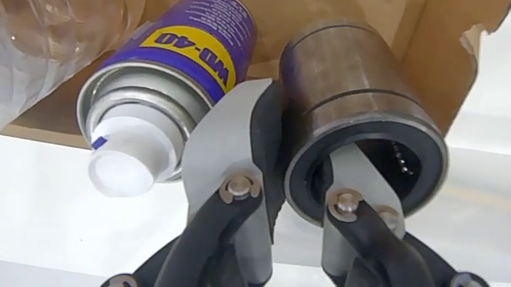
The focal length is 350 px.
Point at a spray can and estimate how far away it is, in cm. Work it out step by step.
Pixel: (144, 102)
Edge pixels: (110, 57), (201, 116)
Span in pixels = √((201 − 110)² + (116 − 57)²) = 108 px
True span ≈ 3.3 cm
Depth = focal length × true span ÷ span in pixels = 350 × 3.3 ÷ 108 = 10.7 cm
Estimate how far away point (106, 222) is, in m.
0.266
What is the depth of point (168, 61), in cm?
10.7
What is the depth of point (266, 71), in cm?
19.7
